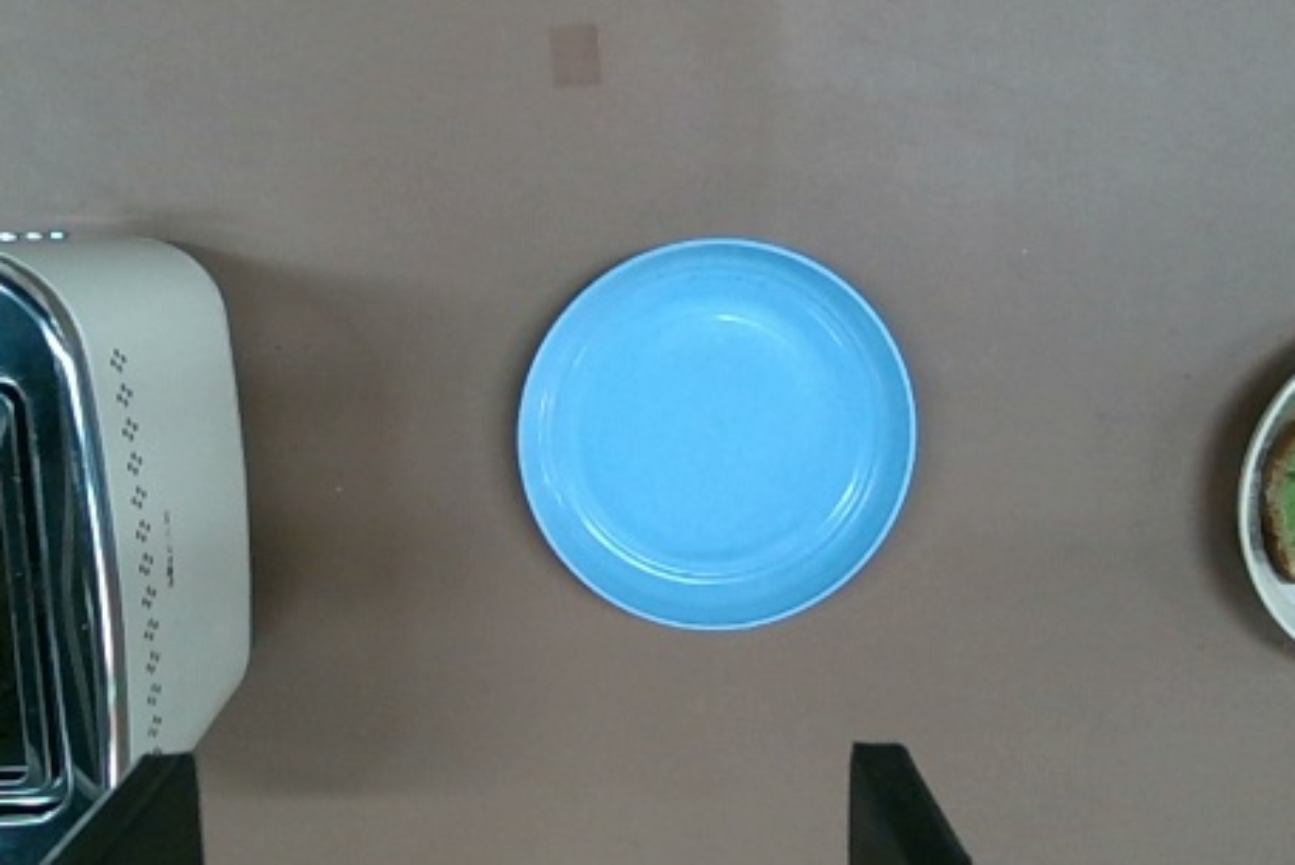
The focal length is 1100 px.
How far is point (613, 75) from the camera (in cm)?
54.1
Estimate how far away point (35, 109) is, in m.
0.533
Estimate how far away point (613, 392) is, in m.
0.553
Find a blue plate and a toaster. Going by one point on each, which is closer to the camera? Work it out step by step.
Blue plate: at (715, 418), depth ~ 55.8 cm
Toaster: at (29, 401), depth ~ 37.4 cm
Compare the depths: 37.4 < 55.8
Answer: toaster
